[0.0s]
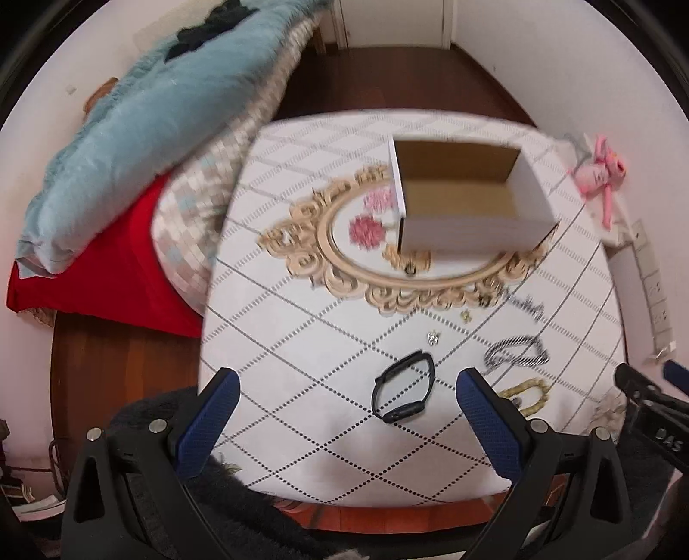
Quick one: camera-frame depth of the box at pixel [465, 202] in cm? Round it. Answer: About 30 cm.
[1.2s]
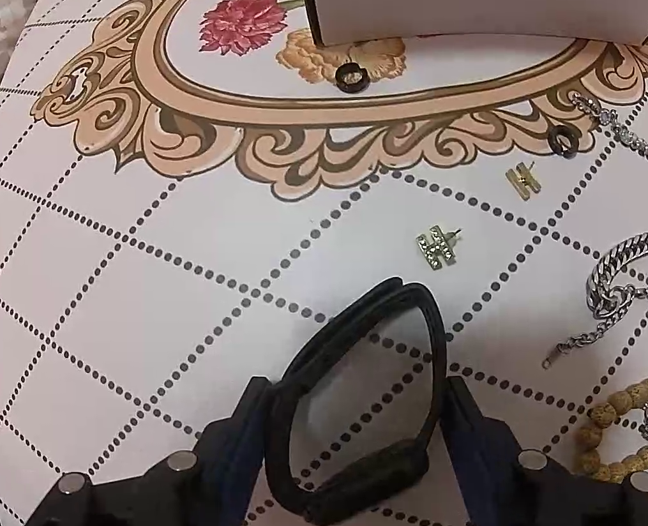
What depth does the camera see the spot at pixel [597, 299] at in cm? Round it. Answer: That's 12 cm.
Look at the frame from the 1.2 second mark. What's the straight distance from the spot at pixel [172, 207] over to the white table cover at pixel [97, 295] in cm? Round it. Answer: ~5 cm
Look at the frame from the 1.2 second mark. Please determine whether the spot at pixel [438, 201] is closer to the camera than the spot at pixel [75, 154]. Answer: yep
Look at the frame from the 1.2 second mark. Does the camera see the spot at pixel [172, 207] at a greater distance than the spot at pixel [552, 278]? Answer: yep
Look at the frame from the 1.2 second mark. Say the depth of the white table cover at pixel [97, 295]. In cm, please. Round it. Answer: About 14 cm from the camera.
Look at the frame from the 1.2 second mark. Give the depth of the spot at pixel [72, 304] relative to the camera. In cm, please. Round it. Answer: Depth: 14 cm.
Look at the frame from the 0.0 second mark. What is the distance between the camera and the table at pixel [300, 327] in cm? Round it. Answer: Looks like 27 cm.
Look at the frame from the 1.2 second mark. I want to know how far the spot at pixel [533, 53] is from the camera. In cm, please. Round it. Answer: 14 cm or so.
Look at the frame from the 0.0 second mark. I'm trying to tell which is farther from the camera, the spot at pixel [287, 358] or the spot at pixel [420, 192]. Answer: The spot at pixel [420, 192] is the more distant one.
